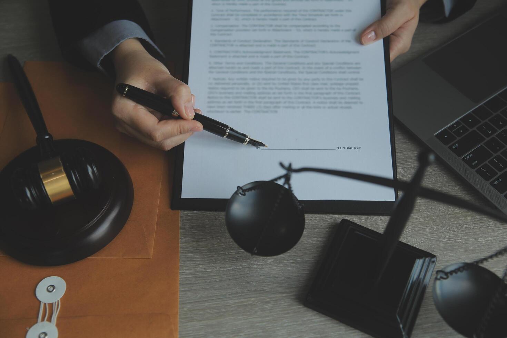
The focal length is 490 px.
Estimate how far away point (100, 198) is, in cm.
44.5
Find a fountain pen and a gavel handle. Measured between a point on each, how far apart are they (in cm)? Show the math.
Fountain pen: at (172, 112), depth ≈ 46.8 cm
Gavel handle: at (31, 108), depth ≈ 48.8 cm
Gap in the image plane ≈ 14.3 cm
Depth gap = 48.8 - 46.8 = 2.0 cm
Straight-line distance = sqrt(gap in the image plane^2 + depth gap^2) = sqrt(14.3^2 + 2.0^2) = 14.4 cm
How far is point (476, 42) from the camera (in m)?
0.55
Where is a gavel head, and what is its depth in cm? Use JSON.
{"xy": [56, 180], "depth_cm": 41.7}
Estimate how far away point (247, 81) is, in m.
0.51
